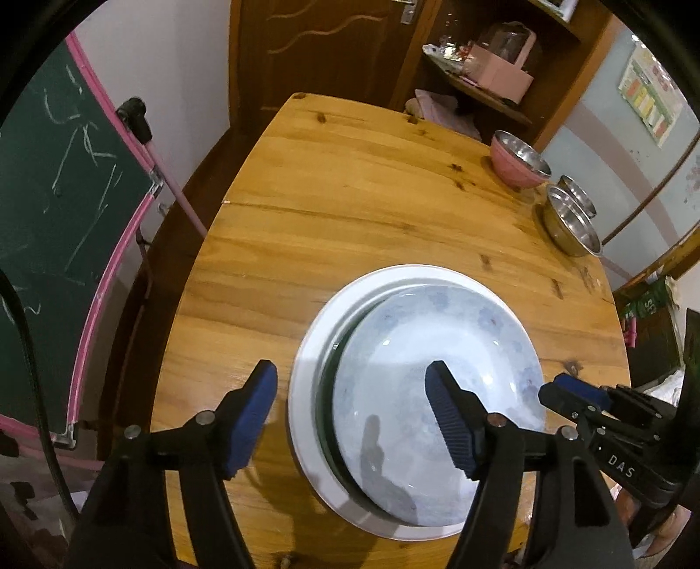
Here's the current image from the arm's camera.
distance the wooden table seen at (x=350, y=196) and the bigger white plate seen at (x=314, y=342)
Measure in centimetres. No need to be exact. Number only.
17
distance the surface at (x=373, y=342) and the surface at (x=309, y=222)
Measure in centimetres. No need to be exact. Number only.
14
distance the surface at (x=237, y=444) and the surface at (x=561, y=330)
Measure in centimetres. No need to be exact. Number only.
36
distance the surface at (x=310, y=524) and the surface at (x=393, y=72)
Measure in centimetres. No need to be exact. Number only.
152
How far is the surface at (x=310, y=524) from where the picture was taken? Measure in centimetres. No need to be exact. Number only.
14
